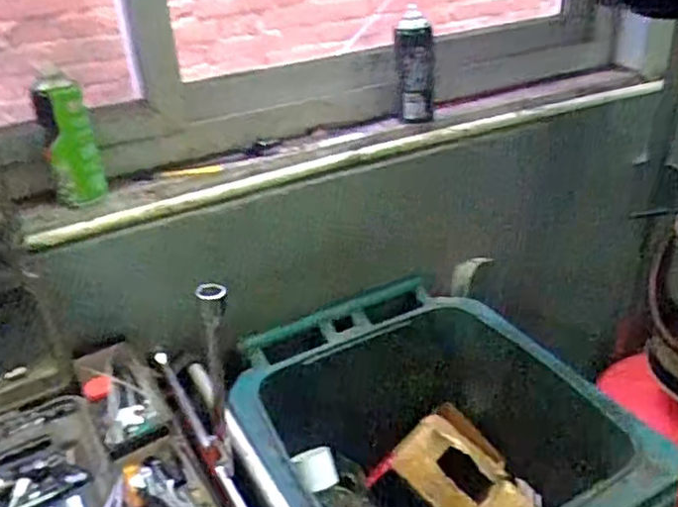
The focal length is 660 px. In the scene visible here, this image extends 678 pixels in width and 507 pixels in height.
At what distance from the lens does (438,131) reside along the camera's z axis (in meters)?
1.10

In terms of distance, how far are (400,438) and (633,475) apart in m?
0.41

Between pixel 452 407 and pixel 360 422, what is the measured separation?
0.537 feet

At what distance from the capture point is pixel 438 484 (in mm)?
1029

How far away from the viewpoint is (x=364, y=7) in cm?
216.2

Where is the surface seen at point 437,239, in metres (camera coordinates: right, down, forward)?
(0.195, -0.029, 1.300)

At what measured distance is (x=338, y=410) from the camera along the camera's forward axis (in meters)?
1.12

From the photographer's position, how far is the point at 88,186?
87.6cm

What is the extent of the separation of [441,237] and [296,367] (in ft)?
1.38

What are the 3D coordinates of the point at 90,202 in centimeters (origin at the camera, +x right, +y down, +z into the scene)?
(-33.5, -6.9, 88.4)

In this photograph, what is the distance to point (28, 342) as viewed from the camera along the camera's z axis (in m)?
0.84

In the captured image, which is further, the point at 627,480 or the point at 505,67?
the point at 505,67

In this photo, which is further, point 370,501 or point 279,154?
point 370,501

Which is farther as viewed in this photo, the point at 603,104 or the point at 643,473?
the point at 603,104

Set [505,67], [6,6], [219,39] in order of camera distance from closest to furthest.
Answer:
[505,67], [6,6], [219,39]

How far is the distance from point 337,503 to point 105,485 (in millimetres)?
484

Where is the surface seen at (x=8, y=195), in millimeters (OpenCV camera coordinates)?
(-415, -73, 822)

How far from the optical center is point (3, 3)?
1498 mm

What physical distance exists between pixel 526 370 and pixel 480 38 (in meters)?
0.59

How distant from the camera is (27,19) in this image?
1.53 m

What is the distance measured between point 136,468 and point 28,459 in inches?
4.85

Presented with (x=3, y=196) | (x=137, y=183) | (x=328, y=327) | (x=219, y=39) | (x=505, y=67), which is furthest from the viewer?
(x=219, y=39)

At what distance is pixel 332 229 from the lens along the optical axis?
1147mm
